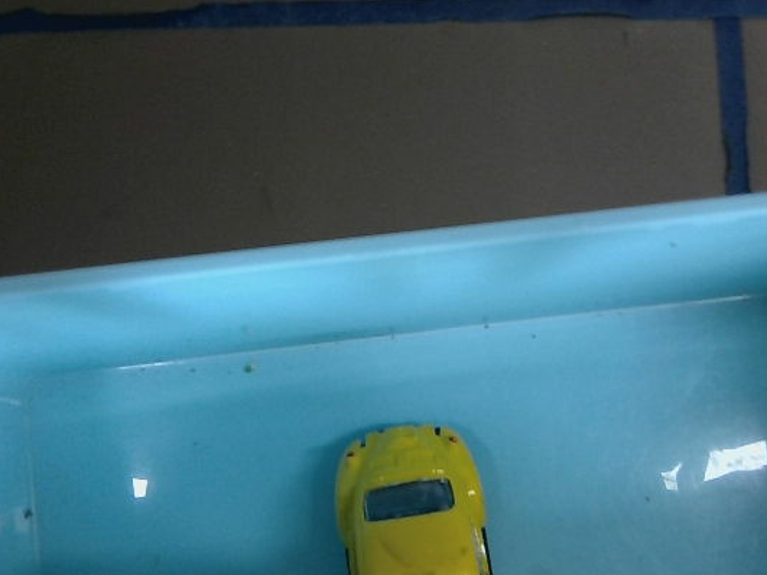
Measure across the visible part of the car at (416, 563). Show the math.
Physical span ≈ 4.2 cm
Edge pixels: (348, 574), (488, 552)
Span in the image = √((488 − 348)² + (574 − 552)²) = 142 px
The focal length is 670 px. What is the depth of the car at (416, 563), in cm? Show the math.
Depth = focal length × physical span / span in the image = 670 × 4.2 / 142 = 19.8 cm
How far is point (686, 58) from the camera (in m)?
0.246
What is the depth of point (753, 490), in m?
0.231
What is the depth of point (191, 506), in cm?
23.0
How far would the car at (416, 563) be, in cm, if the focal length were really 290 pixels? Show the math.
Depth = focal length × physical span / span in the image = 290 × 4.2 / 142 = 8.6 cm
